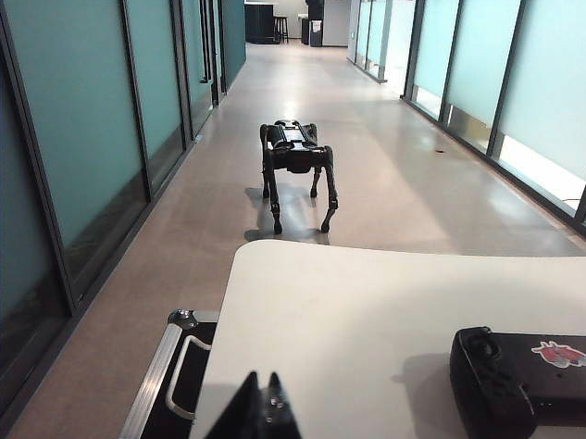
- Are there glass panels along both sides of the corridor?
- Yes, on both sides
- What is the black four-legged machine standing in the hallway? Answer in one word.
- Robot
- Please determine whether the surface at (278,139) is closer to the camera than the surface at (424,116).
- yep
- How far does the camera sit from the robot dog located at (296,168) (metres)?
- approx. 2.01 meters
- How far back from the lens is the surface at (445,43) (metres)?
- approx. 4.14 meters
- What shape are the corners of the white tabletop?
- Rounded
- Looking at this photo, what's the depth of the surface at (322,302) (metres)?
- approx. 0.49 meters
